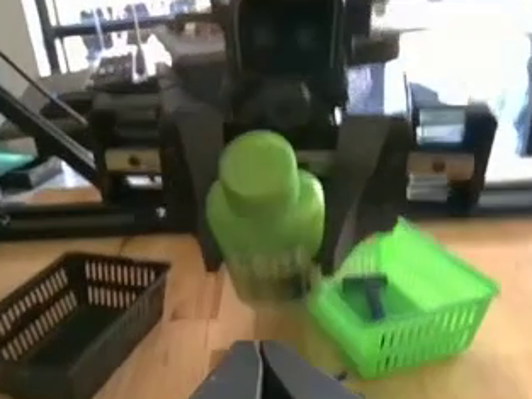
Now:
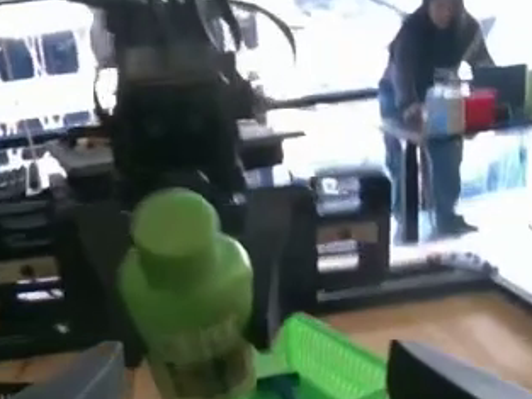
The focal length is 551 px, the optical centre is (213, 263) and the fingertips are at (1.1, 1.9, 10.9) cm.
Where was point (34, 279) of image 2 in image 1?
[140, 168]
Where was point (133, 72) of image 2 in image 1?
out of view
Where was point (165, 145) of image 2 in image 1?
[272, 54]
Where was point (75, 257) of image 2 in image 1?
[176, 158]
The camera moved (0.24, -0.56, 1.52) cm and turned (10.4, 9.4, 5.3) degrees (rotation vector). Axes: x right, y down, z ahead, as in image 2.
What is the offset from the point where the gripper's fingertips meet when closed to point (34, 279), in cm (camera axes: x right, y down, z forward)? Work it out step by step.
Match in image 1: (140, 168)
Lens distortion: small
With the camera's turn undone = (140, 168) rotated by (-10.4, -9.4, -5.3) degrees = (43, 279)
Shift in x = 43 - 34 = 9 px, too small to triangulate
Depth by eye ~ 24.3 cm
Right of the camera = (x - centre x) * depth / focal length = (34 - 213) * 24.3 / 551 = -7.9 cm
Down from the camera = (y - centre y) * depth / focal length = (279 - 263) * 24.3 / 551 = 0.7 cm
From the fingertips = (right, down, depth) - fingertips = (-7.9, 0.7, 24.3) - (1.1, 1.9, 10.9) = (-9.0, -1.2, 13.4) cm
Between the fingers? no
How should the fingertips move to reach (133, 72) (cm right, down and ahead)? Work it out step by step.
Match in image 1: out of view, so can't triangulate
Depth by eye ~ 23.0 cm
Right of the camera = (x - centre x) * depth / focal length = (133 - 213) * 23.0 / 551 = -3.3 cm
Down from the camera = (y - centre y) * depth / focal length = (72 - 263) * 23.0 / 551 = -8.0 cm
From the fingertips = (right, down, depth) - fingertips = (-3.3, -8.0, 23.0) - (1.1, 1.9, 10.9) = (-4.4, -9.9, 12.1) cm
Between the fingers? no
